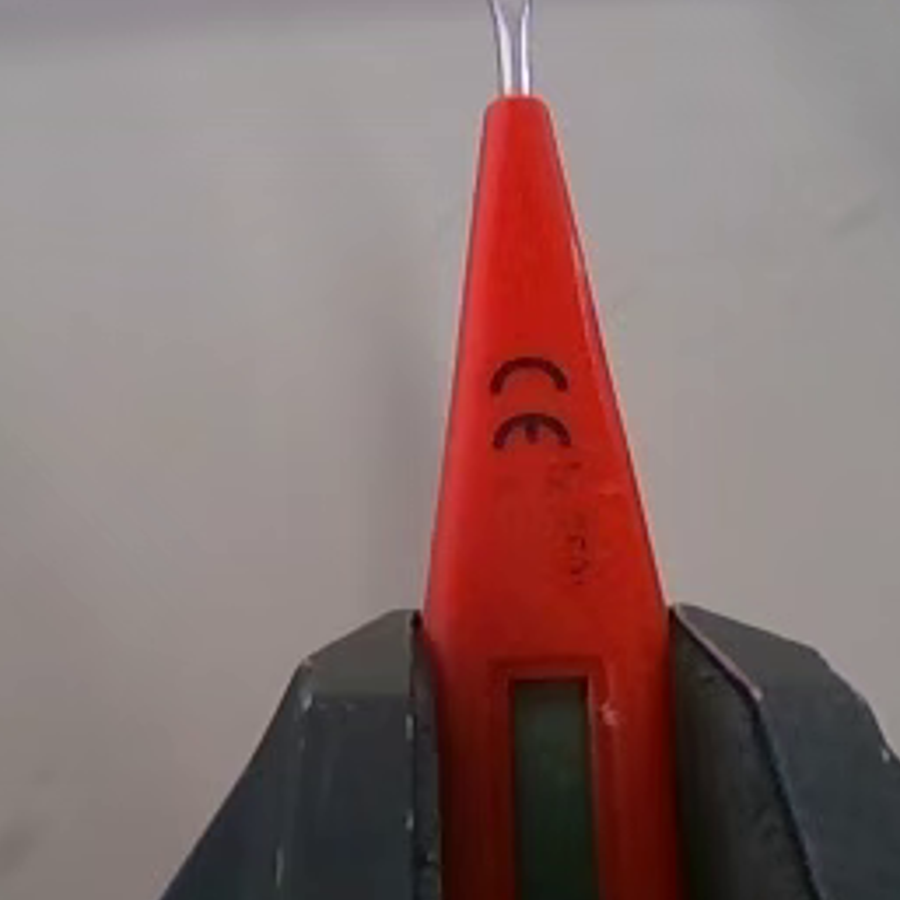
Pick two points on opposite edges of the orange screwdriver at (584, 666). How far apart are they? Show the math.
True size: about 1.5 cm
Edges: (436, 670), (667, 664)
Apparent size = sqrt((667 - 436)^2 + (670 - 664)^2) = 231 px
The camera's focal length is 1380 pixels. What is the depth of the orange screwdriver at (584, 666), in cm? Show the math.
Distance = focal length * true size / apparent size = 1380 * 1.5 / 231 = 9.0 cm
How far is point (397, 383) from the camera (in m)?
0.167
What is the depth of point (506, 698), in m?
0.084
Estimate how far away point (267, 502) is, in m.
0.153
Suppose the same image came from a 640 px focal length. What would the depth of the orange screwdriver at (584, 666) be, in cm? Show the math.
Distance = focal length * true size / apparent size = 640 * 1.5 / 231 = 4.2 cm
